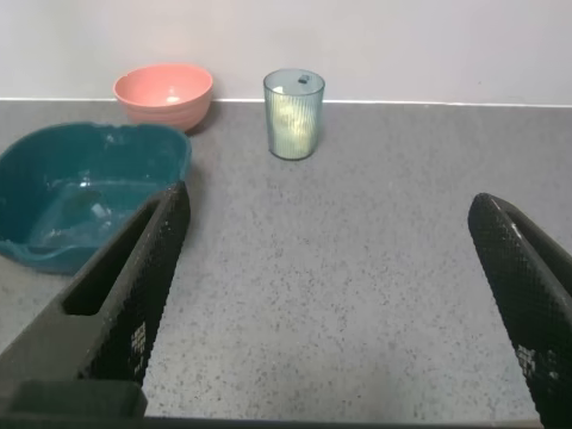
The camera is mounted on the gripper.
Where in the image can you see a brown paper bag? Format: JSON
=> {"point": null}
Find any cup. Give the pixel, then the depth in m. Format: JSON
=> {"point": [293, 113], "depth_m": 0.518}
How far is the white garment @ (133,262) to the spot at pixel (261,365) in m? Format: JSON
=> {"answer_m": null}
